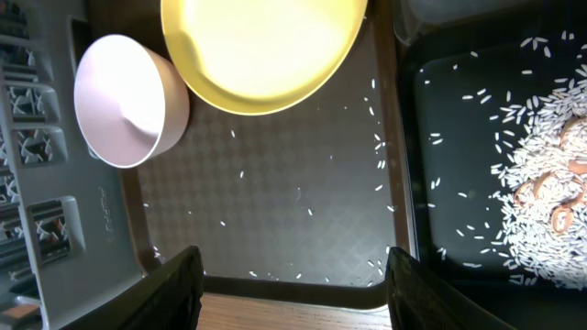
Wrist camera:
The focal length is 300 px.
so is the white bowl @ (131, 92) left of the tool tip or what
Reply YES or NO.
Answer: YES
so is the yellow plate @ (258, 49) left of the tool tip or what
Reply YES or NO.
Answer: YES
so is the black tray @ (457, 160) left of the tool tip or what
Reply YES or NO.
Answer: NO
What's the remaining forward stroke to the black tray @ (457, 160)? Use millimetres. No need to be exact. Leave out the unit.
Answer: 123
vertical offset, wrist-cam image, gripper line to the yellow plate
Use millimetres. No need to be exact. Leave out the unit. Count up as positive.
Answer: 54
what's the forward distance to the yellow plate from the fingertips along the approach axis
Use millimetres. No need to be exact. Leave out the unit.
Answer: 202
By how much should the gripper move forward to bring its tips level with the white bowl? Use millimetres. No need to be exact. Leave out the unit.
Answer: 249
